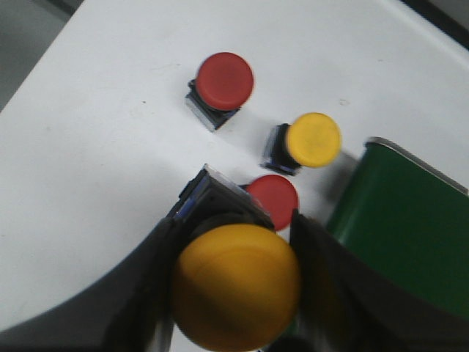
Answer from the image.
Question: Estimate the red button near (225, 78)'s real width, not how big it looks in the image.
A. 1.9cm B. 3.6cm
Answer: B

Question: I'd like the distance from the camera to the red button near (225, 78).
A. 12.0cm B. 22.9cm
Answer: B

